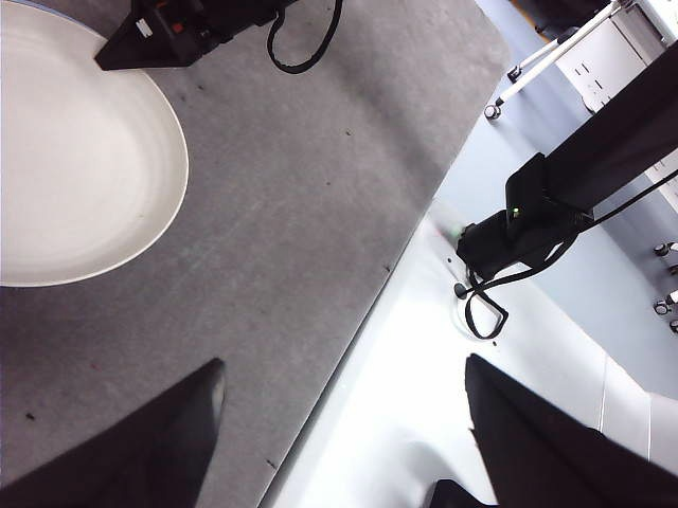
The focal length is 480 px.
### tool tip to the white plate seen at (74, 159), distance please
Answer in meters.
0.307 meters

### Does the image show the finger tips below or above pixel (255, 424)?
above

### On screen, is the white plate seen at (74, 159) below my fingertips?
no

